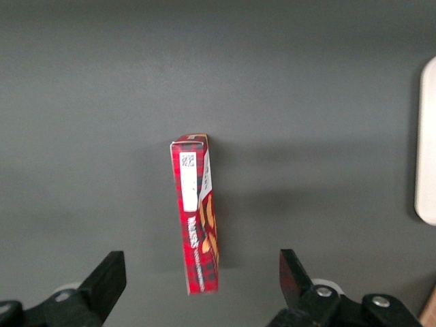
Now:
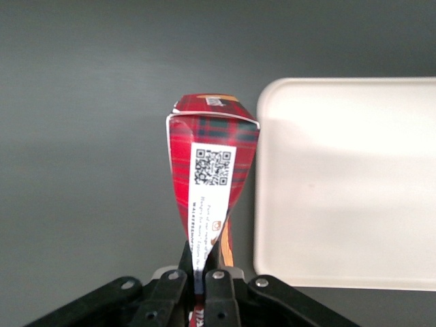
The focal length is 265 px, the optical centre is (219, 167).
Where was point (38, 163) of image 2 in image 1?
[230, 148]
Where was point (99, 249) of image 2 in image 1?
[281, 215]
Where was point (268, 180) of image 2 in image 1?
[426, 139]
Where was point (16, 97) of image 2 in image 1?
[213, 93]
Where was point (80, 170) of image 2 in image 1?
[266, 149]
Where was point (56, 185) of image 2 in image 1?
[245, 165]
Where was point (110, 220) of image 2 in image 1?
[290, 189]
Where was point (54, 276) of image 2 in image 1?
[240, 244]
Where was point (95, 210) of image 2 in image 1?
[278, 182]
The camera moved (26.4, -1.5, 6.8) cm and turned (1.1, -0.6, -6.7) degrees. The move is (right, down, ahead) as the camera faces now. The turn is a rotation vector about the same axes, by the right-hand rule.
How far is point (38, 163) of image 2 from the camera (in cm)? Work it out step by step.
In image 1: (230, 148)
Lens distortion: small
Without the rotation = (230, 148) rotated by (-1.1, 0.6, 6.7) degrees = (235, 155)
Disparity in x = 235 - 38 = 197 px
Pixels from centre = 235 - 219 = 16 px
Depth = (focal length * move right - pixels from centre * move ahead) / disparity = (265 * 26.4 - 16 * 6.8) / 197 = (6996 - 108.8) / 197 = 6887.2 / 197 = 35.0 cm
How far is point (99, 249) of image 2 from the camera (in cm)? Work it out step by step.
In image 1: (281, 215)
Lens distortion: small
Without the rotation = (281, 215) rotated by (-1.1, 0.6, 6.7) degrees = (278, 228)
Disparity in x = 278 - 99 = 179 px
Pixels from centre = 278 - 219 = 59 px
Depth = (focal length * move right - pixels from centre * move ahead) / disparity = (265 * 26.4 - 59 * 6.8) / 179 = (6996 - 401.2) / 179 = 6594.8 / 179 = 36.8 cm
